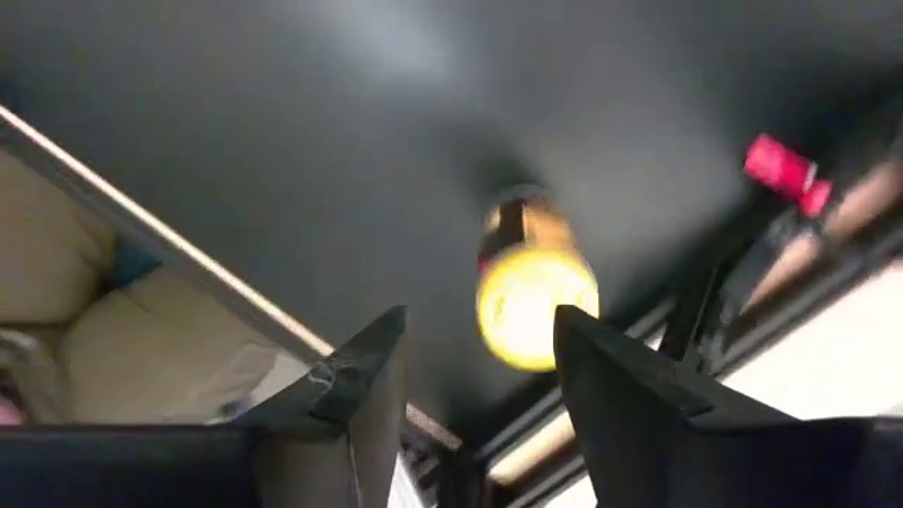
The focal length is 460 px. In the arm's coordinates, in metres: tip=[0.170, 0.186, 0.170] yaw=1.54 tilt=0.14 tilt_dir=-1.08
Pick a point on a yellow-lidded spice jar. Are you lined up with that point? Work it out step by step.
Yellow-lidded spice jar: pixel (534, 288)
Where the gripper would land: (506, 157)
Error right in the image ≈ 0.014 m
Error up in the image ≈ -0.026 m
Image right, in the arm's axes = (cos(yaw), sin(yaw)) = (cos(1.54), sin(1.54)) = (0.031, 1.000)
Image up, in the arm's axes = (-sin(yaw), cos(yaw)) = (-1.000, 0.031)
Move = error right × image right + error up × image up = 0.014 × (0.031, 1.000) + (-0.026) × (-1.000, 0.031) = (0.026, 0.013) m
Goal = tip + move = (0.170, 0.186) + (0.026, 0.013) = (0.196, 0.199) m
Length of the move = √(0.026² + 0.013²) = 0.029 m
Lined up (within 0.02 m)? 0.029 ≥ 0.02, so no
